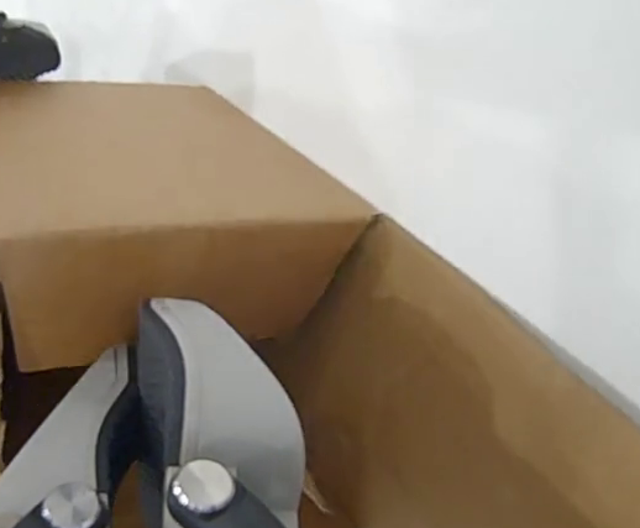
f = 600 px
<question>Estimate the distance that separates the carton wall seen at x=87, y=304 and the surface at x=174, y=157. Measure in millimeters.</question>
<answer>Estimated: 38 mm.</answer>
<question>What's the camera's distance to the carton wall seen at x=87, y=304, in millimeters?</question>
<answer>Looks like 101 mm.</answer>
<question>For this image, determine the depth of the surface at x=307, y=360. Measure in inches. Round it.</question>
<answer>I'd estimate 5 in.</answer>
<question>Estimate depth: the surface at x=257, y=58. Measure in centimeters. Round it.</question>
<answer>It's about 15 cm away.</answer>
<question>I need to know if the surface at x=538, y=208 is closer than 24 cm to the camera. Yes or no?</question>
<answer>yes</answer>
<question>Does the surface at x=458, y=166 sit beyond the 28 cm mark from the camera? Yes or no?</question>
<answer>no</answer>
